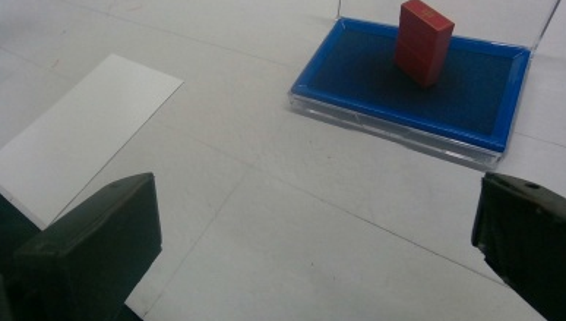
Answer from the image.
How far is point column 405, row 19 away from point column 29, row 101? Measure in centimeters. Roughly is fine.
Approximately 33 centimetres.
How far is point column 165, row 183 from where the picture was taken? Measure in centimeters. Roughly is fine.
Approximately 22 centimetres.
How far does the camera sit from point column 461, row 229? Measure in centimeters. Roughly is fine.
Approximately 17 centimetres.
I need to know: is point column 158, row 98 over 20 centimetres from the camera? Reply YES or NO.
YES.
